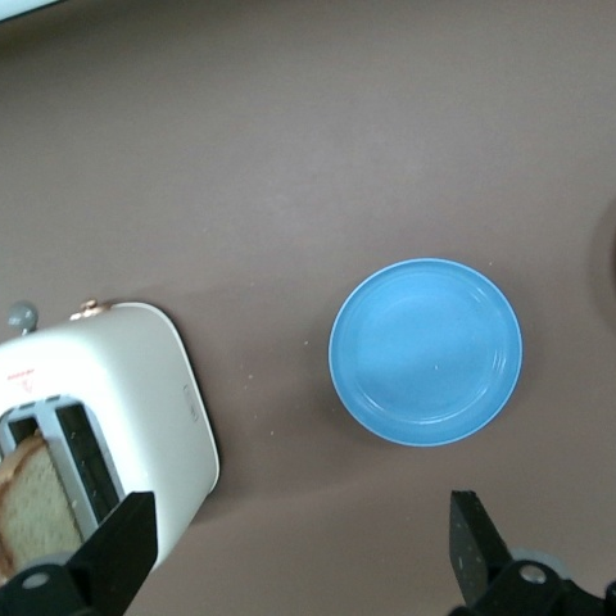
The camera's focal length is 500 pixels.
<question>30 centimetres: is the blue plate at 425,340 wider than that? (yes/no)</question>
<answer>No</answer>
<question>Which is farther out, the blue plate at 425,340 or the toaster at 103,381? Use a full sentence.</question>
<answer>Given the blue plate at 425,340 and the toaster at 103,381, the farther one from the lens is the blue plate.</answer>
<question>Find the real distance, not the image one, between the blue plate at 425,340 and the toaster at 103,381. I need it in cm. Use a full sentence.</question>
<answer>The distance separating the blue plate at 425,340 and the toaster at 103,381 is roughly 31.2 centimetres.</answer>
